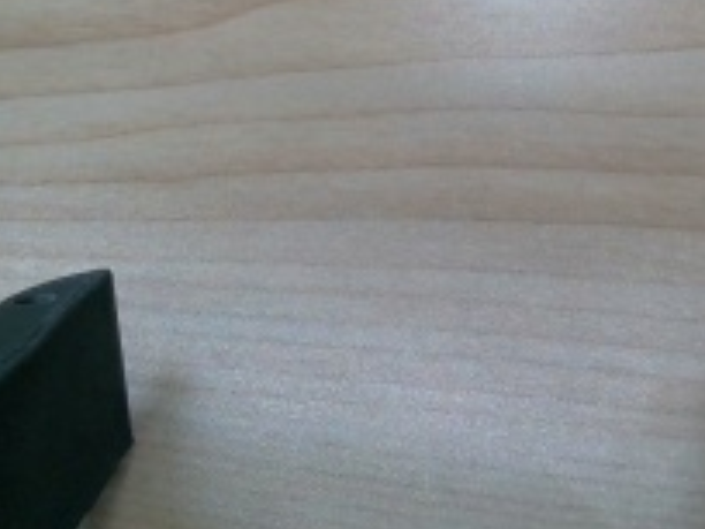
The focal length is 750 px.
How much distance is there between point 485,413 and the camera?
9.6cm

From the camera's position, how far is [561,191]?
0.110 m

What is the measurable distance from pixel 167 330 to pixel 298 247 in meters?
0.022

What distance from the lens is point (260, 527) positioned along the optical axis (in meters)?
0.092

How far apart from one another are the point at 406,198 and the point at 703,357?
1.84 inches

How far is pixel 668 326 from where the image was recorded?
0.326ft

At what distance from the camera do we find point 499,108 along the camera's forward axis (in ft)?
0.386

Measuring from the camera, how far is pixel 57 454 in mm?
73

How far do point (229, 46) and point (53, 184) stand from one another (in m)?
0.036

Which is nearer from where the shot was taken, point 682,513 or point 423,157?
point 682,513

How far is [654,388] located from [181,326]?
0.210 feet

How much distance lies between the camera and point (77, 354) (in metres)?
0.077

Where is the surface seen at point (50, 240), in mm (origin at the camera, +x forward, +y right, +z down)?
(112, -44, -4)

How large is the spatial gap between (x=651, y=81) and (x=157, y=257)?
82mm

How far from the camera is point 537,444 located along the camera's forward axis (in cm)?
9.4

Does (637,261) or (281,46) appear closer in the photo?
(637,261)

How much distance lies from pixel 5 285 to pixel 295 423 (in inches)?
1.86

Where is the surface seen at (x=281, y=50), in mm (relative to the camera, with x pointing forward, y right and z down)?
(126, -12, -36)

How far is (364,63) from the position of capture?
0.123 meters

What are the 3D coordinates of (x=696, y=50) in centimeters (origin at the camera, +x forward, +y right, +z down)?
(12.0, 5.7, -3.5)
